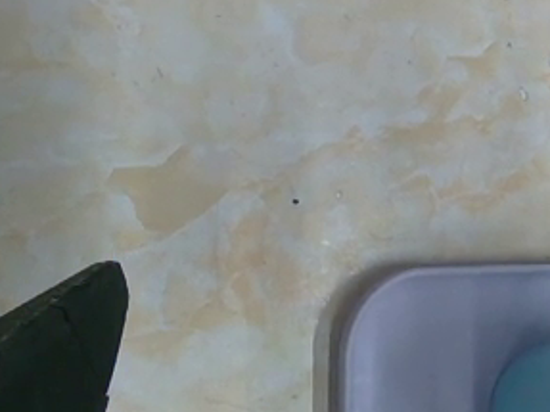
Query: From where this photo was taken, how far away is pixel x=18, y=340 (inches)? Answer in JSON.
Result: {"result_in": 4.3}
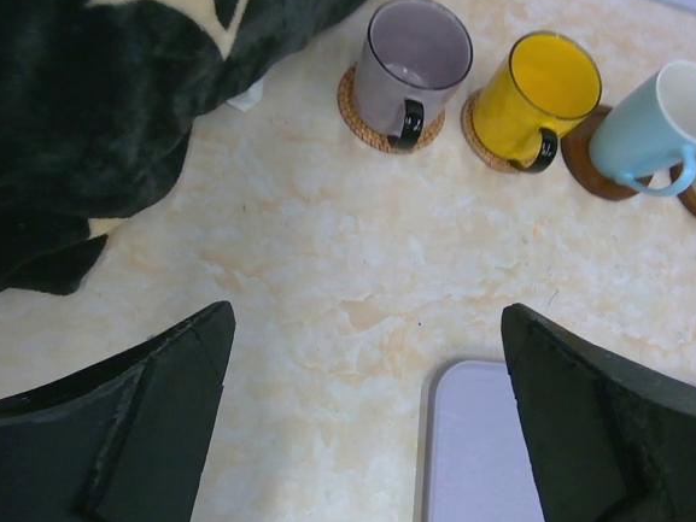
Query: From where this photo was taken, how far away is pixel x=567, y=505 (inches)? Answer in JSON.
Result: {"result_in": 4.0}
